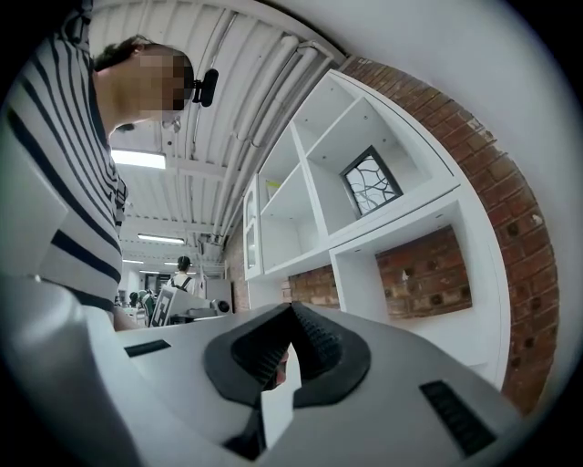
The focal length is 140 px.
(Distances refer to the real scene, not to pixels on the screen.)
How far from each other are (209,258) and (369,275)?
454.6 centimetres

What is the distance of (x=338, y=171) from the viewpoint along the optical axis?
1.679 ft

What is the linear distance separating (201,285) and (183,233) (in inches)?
71.28

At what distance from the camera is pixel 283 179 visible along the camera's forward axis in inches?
36.27

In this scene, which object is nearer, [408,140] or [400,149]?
[408,140]

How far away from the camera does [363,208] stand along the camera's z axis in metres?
0.285

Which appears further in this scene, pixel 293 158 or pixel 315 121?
pixel 293 158

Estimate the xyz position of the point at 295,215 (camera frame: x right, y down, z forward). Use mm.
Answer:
(19, -99, 802)

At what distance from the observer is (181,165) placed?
155.0 centimetres

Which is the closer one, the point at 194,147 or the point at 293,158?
the point at 293,158

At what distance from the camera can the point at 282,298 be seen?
0.857 metres

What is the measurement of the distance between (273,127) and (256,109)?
28.8cm

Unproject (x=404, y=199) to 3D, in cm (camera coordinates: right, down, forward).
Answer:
(19.1, -5.6, 19.2)

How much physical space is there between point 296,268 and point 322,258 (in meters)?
0.170

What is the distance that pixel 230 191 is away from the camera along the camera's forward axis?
6.890 ft

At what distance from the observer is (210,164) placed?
1783 millimetres

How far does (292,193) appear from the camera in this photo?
2.061ft

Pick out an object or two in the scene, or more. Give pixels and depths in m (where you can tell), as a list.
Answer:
- shelf (401, 219): 0.197 m
- person (183, 273)
